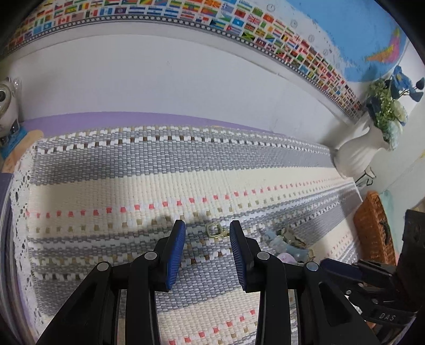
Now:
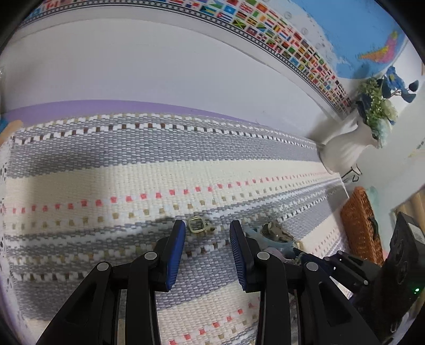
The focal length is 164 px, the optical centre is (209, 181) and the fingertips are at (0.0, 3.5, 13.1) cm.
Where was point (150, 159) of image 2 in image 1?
[171, 170]
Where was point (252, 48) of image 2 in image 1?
[262, 58]
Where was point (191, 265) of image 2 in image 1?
[209, 267]
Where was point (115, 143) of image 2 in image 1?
[137, 154]
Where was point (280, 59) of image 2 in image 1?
[290, 68]
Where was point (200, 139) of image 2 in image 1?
[217, 150]
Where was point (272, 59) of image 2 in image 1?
[282, 68]
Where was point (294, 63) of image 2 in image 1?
[304, 70]
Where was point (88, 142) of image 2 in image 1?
[111, 154]
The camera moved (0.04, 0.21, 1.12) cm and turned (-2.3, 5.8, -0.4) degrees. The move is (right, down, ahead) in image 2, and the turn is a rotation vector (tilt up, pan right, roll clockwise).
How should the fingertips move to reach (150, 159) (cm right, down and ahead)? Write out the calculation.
In image 1: (171, 170)
Lens distortion: small
Without the rotation = (171, 170) rotated by (2.3, -5.8, 0.4) degrees = (153, 163)
Disparity in y = 163 - 159 = 4 px, too small to triangulate
Depth by eye ≈ 14.1 cm
Right of the camera ≈ -5.3 cm
Down from the camera ≈ -2.0 cm
From the fingertips = (right, down, depth) - fingertips = (-5.3, -2.0, 14.1) - (0.0, 3.5, 13.1) = (-5.3, -5.5, 1.0) cm
Would the fingertips close on that exact spot? no
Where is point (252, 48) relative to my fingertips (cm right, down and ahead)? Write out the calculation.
In image 1: (262, 58)
Lens distortion: too large to triangulate
Depth by eye ≈ 15.5 cm
Right of the camera ≈ 5.6 cm
Down from the camera ≈ -17.3 cm
From the fingertips = (right, down, depth) - fingertips = (5.6, -17.3, 15.5) - (0.0, 3.5, 13.1) = (5.6, -20.8, 2.4) cm
Would the fingertips close on that exact spot? no
